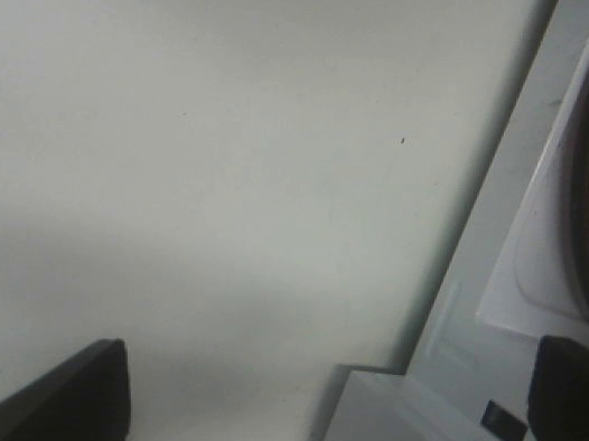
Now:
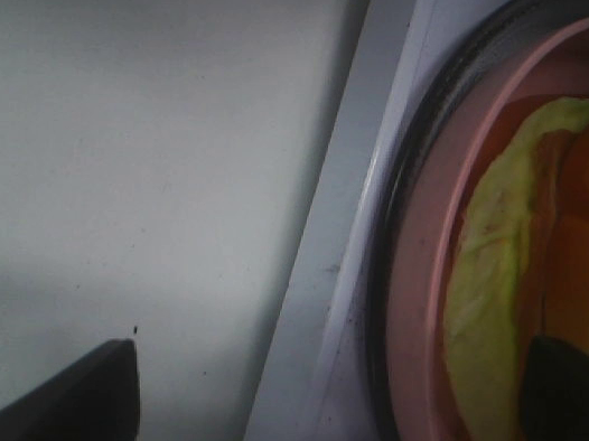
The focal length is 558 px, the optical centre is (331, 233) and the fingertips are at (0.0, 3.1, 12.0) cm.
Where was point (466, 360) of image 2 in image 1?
out of view
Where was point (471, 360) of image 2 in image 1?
out of view
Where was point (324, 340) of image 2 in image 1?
[542, 154]
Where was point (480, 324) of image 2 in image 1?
out of view
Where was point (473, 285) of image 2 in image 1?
out of view
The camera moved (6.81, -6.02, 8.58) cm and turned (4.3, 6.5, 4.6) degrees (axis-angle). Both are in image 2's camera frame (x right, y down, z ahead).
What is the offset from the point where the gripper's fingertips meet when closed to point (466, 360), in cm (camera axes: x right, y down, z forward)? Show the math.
Match in image 1: out of view, so can't triangulate
Depth ≈ 19.1 cm
Right of the camera = (x - centre x) * depth / focal length = (466 - 331) * 19.1 / 558 = 4.6 cm
Down from the camera = (y - centre y) * depth / focal length = (360 - 233) * 19.1 / 558 = 4.3 cm
Offset = (right, down, depth) - fingertips = (4.6, 4.3, 19.1) - (0.0, 3.1, 12.0) = (4.6, 1.2, 7.1) cm
If I closed now, would that point be between the fingertips? no
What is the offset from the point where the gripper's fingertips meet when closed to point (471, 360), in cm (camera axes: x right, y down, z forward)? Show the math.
Match in image 1: out of view, so can't triangulate
Depth ≈ 19.2 cm
Right of the camera = (x - centre x) * depth / focal length = (471 - 331) * 19.2 / 558 = 4.8 cm
Down from the camera = (y - centre y) * depth / focal length = (360 - 233) * 19.2 / 558 = 4.4 cm
Offset = (right, down, depth) - fingertips = (4.8, 4.4, 19.2) - (0.0, 3.1, 12.0) = (4.8, 1.3, 7.2) cm
If I closed now, would that point be between the fingertips? no
